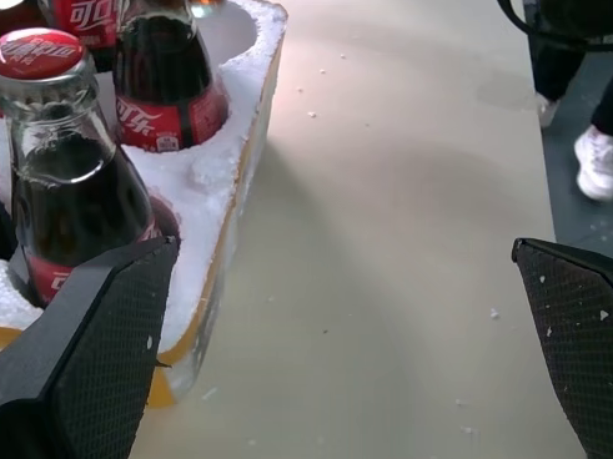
- table pixel: (401,291)
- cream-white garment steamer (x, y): No cream-white garment steamer visible.
